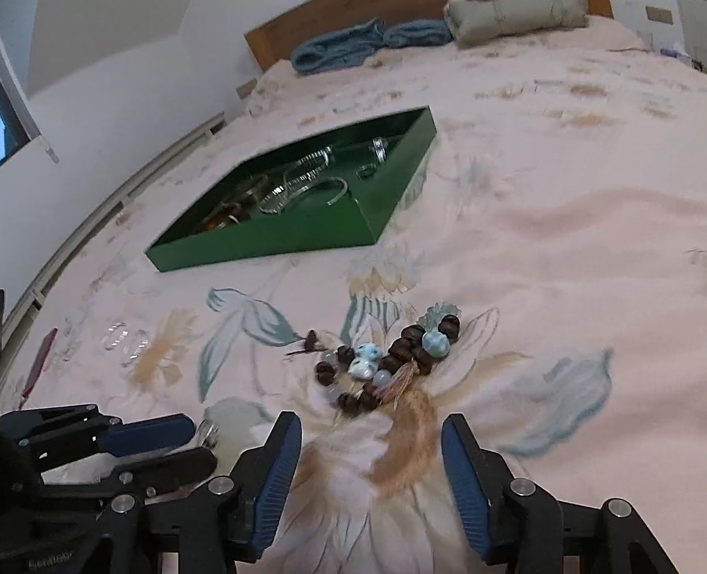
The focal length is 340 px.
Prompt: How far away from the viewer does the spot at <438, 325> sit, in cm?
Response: That's 15cm.

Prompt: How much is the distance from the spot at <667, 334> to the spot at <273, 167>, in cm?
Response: 49cm or so.

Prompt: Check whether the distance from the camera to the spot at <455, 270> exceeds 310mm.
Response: No

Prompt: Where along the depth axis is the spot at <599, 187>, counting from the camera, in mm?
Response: Roughly 174mm from the viewpoint.

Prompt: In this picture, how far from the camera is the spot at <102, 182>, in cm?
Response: The spot at <102, 182> sits about 128cm away.

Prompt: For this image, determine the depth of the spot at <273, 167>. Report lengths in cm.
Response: The spot at <273, 167> sits about 48cm away.

